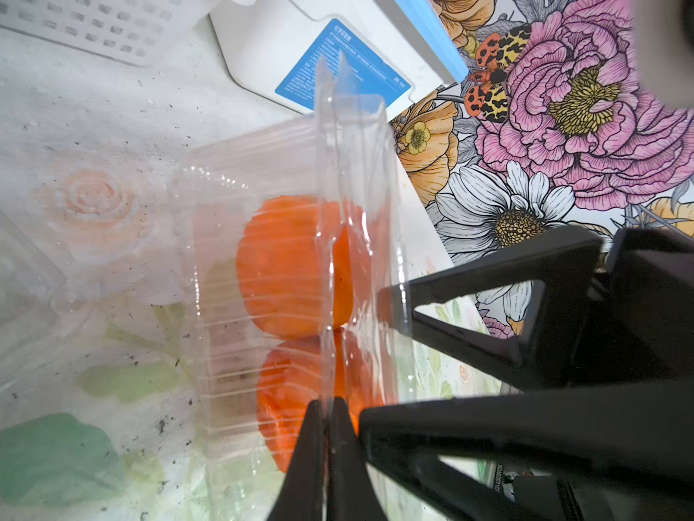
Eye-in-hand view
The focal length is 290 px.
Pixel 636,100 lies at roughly 483 millimetres from the camera.
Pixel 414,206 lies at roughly 581 millimetres from the camera.
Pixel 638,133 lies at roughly 489 millimetres from the camera.
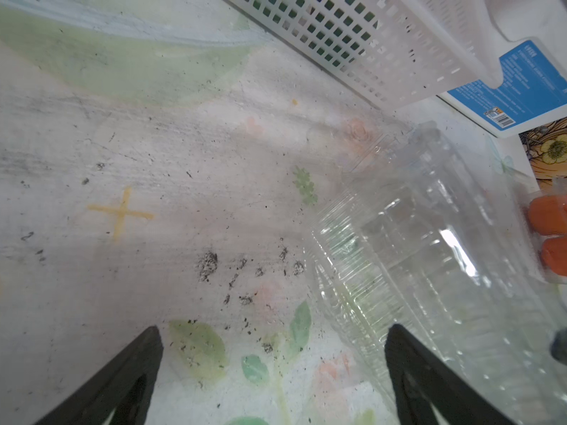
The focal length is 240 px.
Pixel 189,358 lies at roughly 138 millimetres from the camera.
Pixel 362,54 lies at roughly 230 millimetres from the camera.
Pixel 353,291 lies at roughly 210 millimetres from the camera.
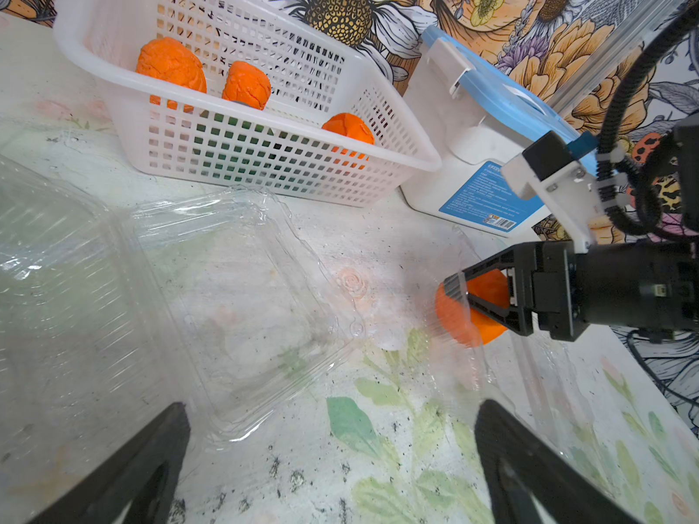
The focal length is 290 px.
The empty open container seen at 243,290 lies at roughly 245 millimetres from the camera.
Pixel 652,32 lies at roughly 578 millimetres from the camera.
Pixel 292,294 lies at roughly 267 millimetres from the camera.
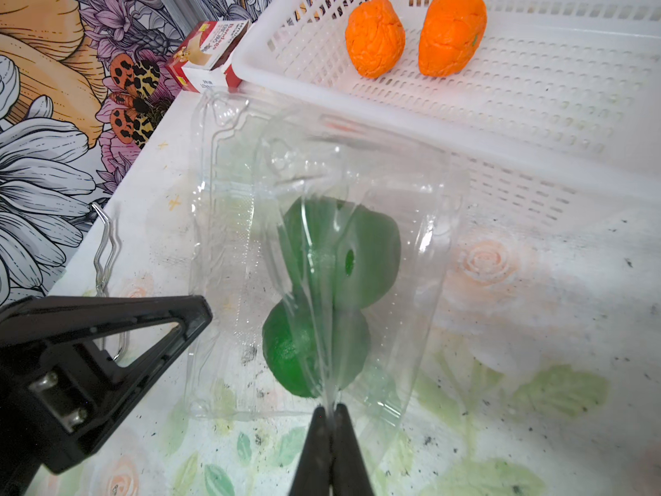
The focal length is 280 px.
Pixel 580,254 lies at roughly 203 millimetres from the camera.
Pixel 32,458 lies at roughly 121 millimetres from the camera.
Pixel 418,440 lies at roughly 188 millimetres from the camera.
